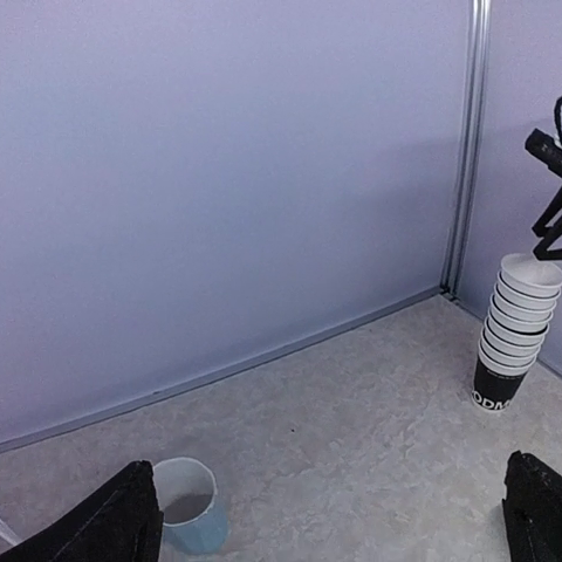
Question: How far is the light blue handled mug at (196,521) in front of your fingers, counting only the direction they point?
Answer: Approximately 137 millimetres.

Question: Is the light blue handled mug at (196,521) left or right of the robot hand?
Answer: Left.

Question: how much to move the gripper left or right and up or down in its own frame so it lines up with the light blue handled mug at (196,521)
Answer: 122 millimetres to the left; 261 millimetres down.

